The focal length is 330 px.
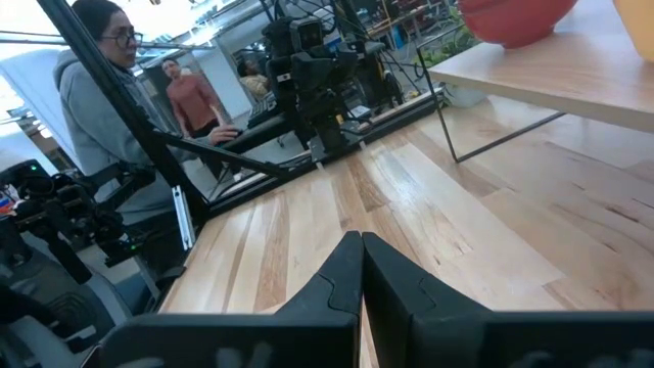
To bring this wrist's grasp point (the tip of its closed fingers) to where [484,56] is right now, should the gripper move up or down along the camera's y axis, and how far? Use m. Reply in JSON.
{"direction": "up", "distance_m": 0.166}

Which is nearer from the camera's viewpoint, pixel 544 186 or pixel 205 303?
pixel 544 186

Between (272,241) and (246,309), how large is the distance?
145mm

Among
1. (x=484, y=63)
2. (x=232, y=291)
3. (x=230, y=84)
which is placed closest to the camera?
(x=484, y=63)

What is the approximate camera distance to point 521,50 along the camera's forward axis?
33.2 centimetres

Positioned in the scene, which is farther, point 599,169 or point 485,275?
point 599,169

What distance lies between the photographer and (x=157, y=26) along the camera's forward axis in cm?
368.9

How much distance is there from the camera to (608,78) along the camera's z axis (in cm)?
20.4

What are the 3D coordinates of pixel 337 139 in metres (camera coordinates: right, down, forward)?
(0.020, -0.104, 0.740)

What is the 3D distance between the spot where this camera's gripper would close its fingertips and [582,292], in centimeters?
23.8

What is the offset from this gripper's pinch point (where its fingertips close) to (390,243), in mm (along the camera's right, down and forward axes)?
(65, 51, 296)

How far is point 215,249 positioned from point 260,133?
0.68 meters

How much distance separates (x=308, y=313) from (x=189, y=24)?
438.2 centimetres

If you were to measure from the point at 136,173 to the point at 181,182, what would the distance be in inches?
6.68

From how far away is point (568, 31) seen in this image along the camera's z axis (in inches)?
12.63

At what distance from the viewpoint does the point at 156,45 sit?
12.333 feet

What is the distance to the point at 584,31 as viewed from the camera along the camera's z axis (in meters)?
0.30

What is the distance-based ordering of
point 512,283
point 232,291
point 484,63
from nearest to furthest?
point 512,283 → point 484,63 → point 232,291

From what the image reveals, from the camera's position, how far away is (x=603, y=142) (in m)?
0.39

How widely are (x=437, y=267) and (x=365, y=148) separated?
43.1cm

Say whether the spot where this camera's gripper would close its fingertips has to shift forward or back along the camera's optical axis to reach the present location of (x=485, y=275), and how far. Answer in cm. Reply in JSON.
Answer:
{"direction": "forward", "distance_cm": 19.4}

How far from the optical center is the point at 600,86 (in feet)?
0.65

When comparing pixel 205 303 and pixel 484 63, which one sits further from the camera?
pixel 205 303

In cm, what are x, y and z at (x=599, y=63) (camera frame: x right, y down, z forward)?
(18.6, -8.4, 22.7)

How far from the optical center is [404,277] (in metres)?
0.07

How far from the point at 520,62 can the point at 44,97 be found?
12.974 feet

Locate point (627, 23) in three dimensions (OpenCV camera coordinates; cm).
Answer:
(16.7, -9.1, 18.5)
